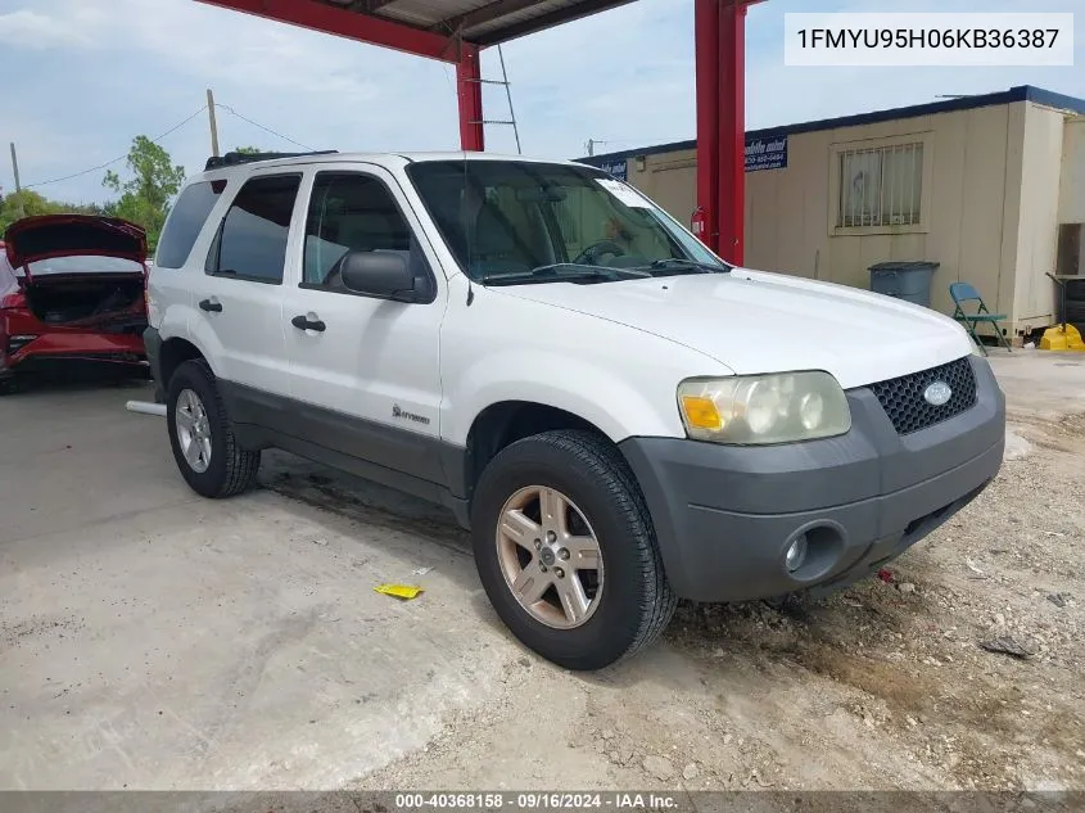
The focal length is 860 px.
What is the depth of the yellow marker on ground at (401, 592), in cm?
375.0
